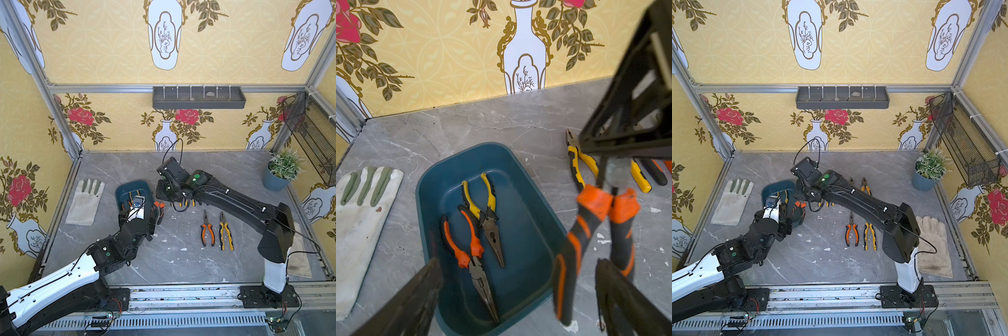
How far in front of the end effector tip, along its axis, is the dark teal storage box near (523, 209) in inches? Digits only. 7.5
Looking at the image, is the dark teal storage box near (523, 209) situated on the gripper's left or right? right
